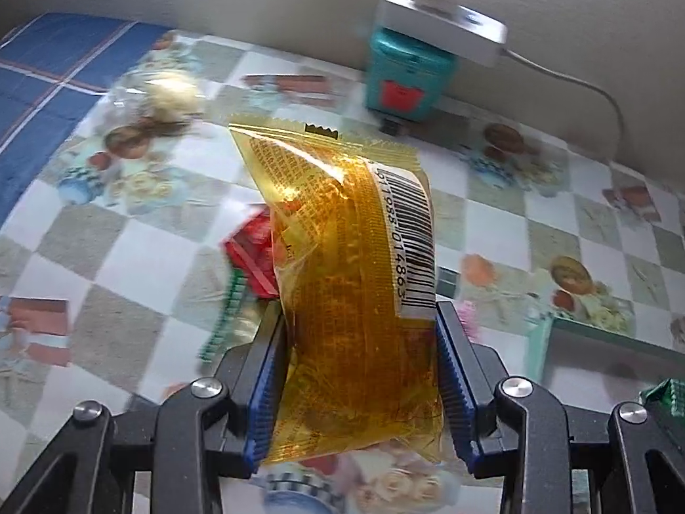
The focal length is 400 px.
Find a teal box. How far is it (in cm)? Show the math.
Location: (407, 77)
Edge pixels: (368, 66), (442, 90)
Apparent span = √((442 - 368)² + (90 - 66)²) = 78 px
True span ≈ 7.4 cm
Distance = focal length × true span / apparent span = 400 × 7.4 / 78 = 37.9 cm
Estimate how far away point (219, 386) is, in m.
0.075
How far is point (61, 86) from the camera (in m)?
0.348
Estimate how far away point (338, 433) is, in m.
0.098
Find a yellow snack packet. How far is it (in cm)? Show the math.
Location: (352, 236)
Edge pixels: (280, 296), (434, 280)
Apparent span = √((434 - 280)² + (296 - 280)²) = 155 px
True span ≈ 4.2 cm
Distance = focal length × true span / apparent span = 400 × 4.2 / 155 = 10.8 cm
